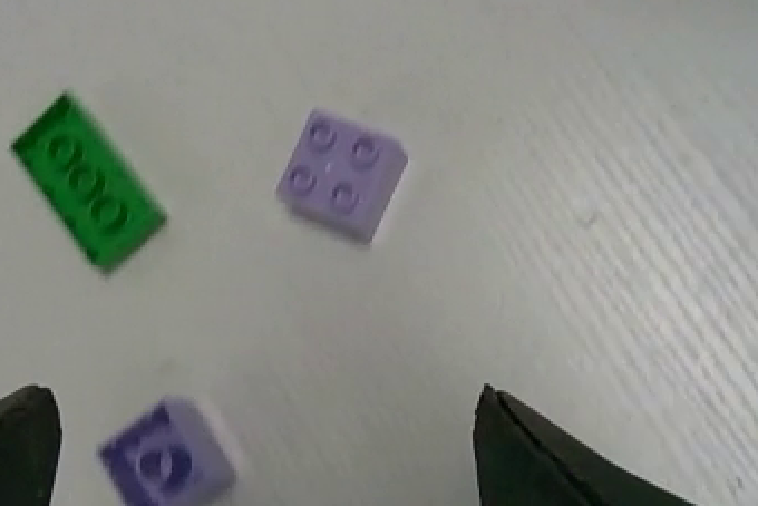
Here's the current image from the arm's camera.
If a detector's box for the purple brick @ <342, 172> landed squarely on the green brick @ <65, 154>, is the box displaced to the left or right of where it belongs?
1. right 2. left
2
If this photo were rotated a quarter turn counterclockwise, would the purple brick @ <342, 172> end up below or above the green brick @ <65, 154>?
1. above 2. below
1
